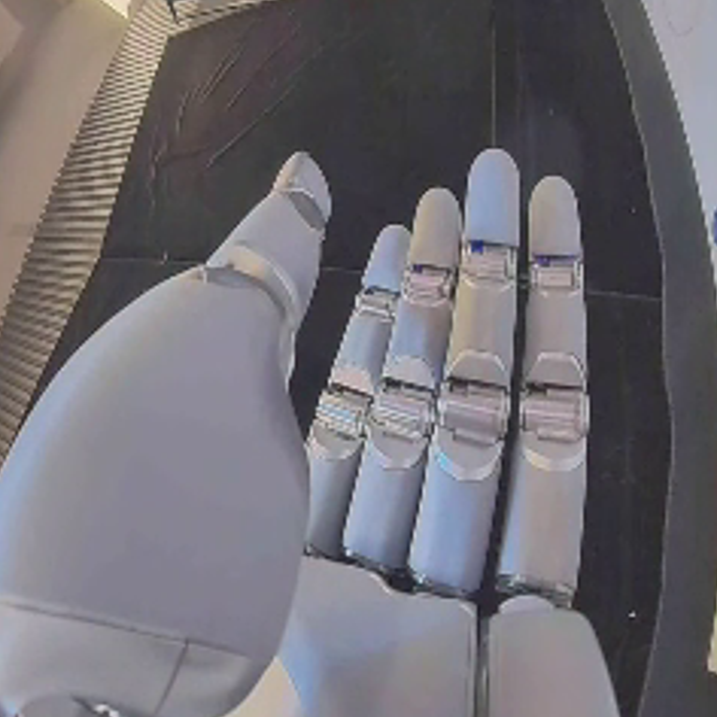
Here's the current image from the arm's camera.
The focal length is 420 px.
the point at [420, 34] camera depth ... 93.8 cm
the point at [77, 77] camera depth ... 149.7 cm
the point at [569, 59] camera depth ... 82.2 cm
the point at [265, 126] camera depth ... 99.1 cm
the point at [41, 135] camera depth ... 139.3 cm
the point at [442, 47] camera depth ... 91.3 cm
